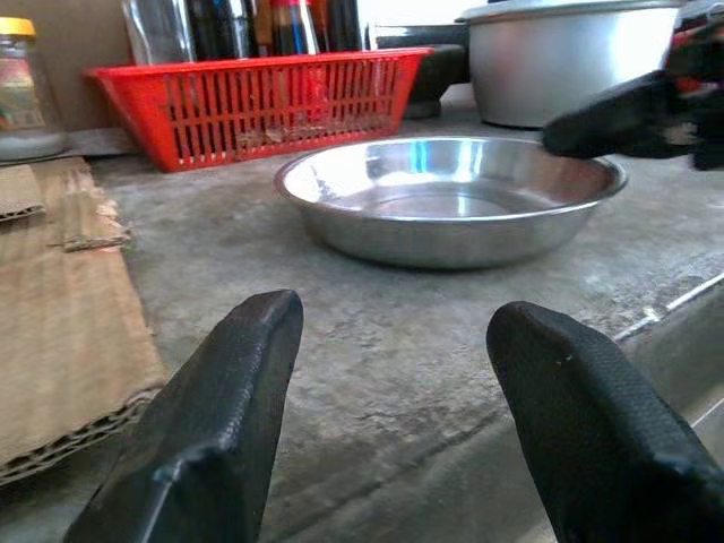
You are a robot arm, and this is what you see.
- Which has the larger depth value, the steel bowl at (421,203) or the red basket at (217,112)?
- The red basket sits farther back.
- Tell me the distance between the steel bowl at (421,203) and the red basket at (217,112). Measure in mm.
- roughly 207 mm
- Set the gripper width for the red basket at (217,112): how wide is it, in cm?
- 8 cm, roughly.
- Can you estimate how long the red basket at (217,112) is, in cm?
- Looks like 26 cm.
